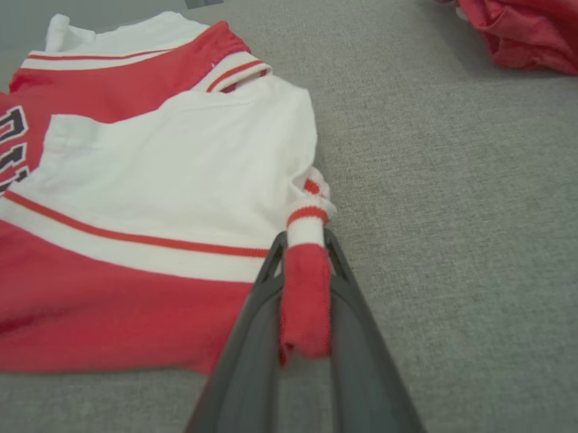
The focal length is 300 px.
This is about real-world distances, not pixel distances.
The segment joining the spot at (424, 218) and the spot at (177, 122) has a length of 13 cm.
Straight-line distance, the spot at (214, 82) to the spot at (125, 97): 6 cm.
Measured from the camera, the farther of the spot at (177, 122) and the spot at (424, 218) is the spot at (177, 122).
